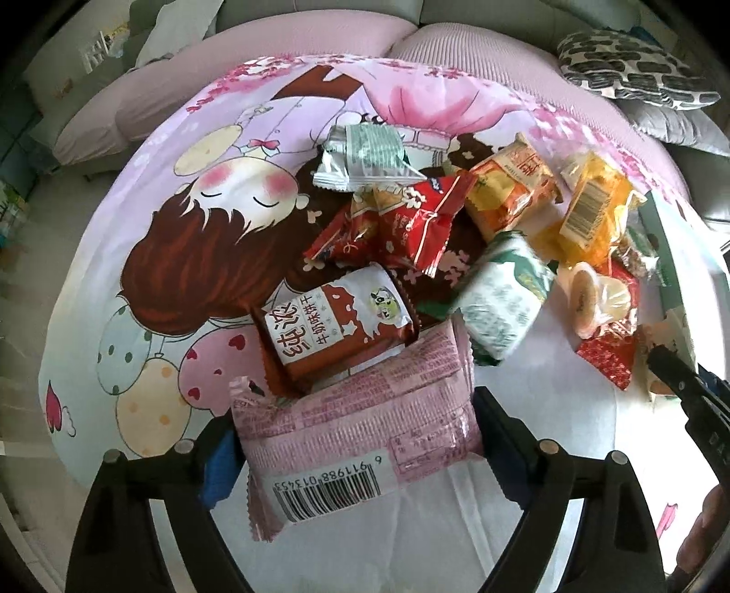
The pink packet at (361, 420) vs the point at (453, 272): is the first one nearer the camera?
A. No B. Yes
B.
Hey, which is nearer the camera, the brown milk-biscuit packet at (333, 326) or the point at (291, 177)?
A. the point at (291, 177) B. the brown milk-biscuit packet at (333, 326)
B.
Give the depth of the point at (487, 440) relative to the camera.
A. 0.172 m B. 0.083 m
B.
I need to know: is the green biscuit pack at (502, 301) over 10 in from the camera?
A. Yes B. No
B.
